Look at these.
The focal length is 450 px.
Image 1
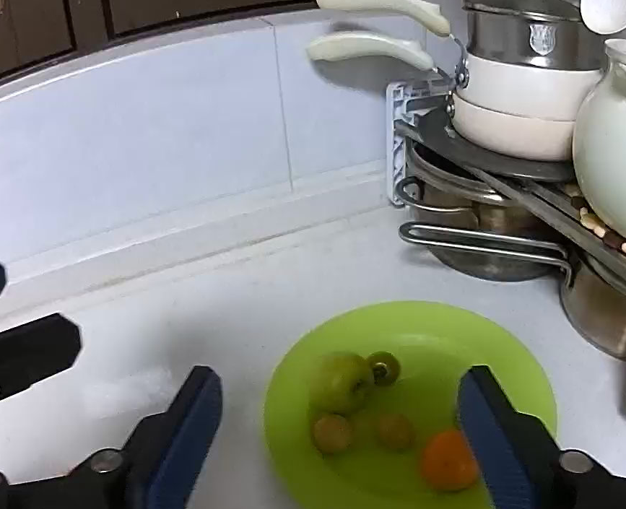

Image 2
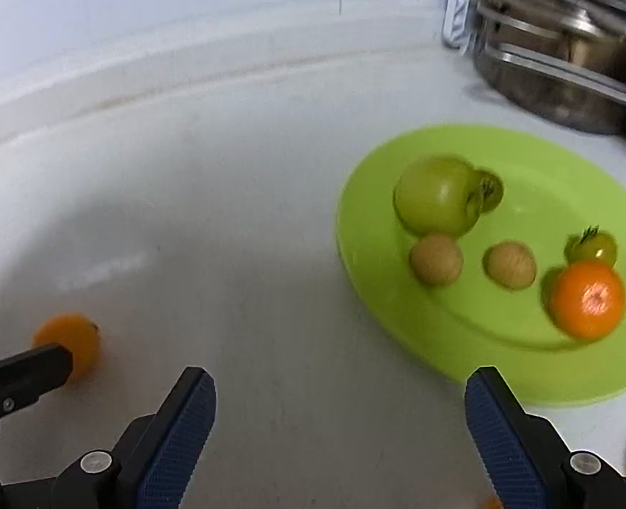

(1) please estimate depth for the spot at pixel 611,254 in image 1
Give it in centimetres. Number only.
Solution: 26.0
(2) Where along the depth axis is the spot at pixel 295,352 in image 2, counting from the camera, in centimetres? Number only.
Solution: 21.5
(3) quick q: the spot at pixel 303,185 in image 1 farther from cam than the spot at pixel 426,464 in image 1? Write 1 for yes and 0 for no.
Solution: 1
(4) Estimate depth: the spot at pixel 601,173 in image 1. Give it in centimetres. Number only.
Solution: 25.1
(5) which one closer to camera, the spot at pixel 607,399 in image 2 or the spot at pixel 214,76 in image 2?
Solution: spot at pixel 607,399 in image 2
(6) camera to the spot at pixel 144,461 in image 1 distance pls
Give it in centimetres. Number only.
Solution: 7.9
